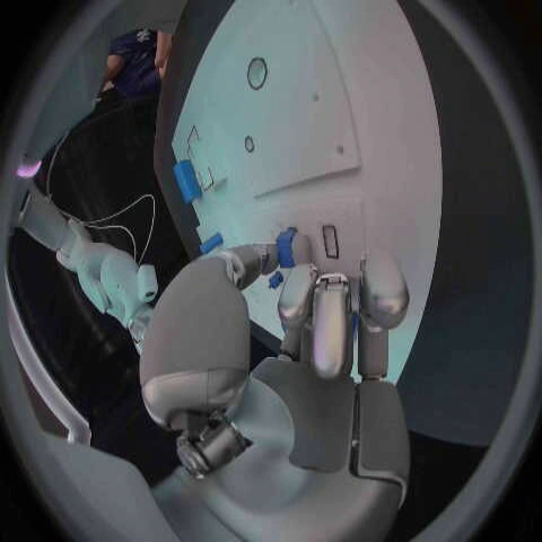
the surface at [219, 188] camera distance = 20.0cm
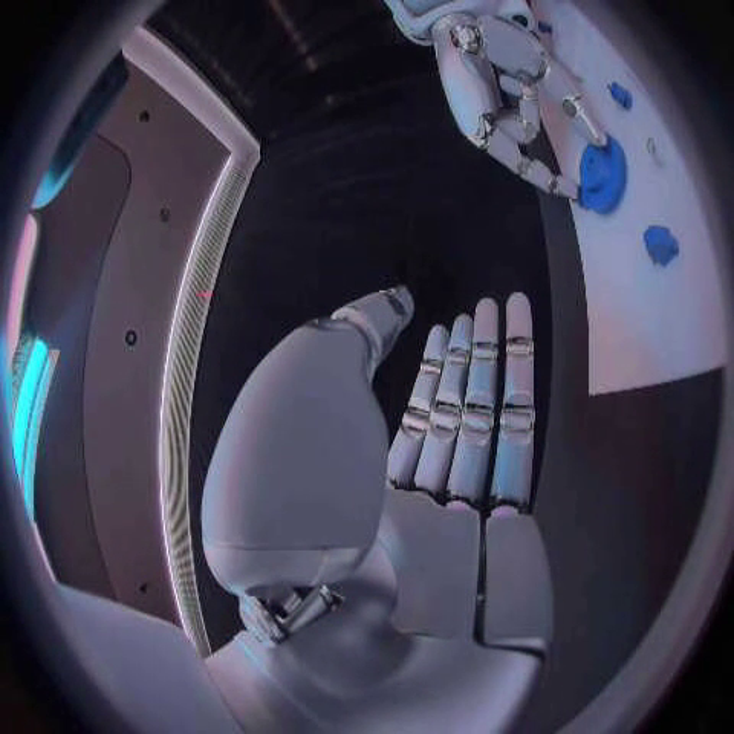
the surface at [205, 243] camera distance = 84.5cm
